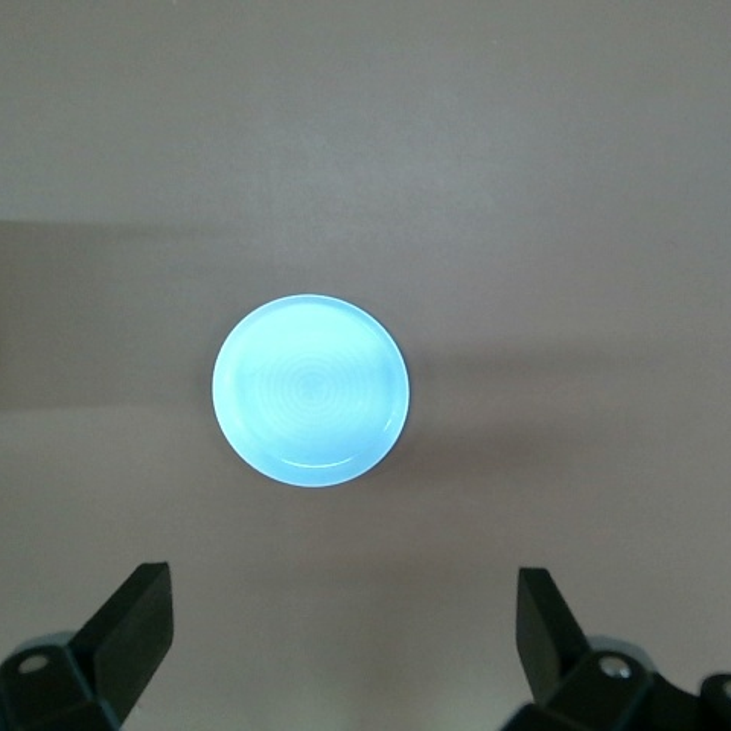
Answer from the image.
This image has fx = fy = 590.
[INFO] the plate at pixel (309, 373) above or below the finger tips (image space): Above.
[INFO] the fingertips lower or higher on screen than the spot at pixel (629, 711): Higher.
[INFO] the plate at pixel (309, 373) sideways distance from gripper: 6 cm to the left.
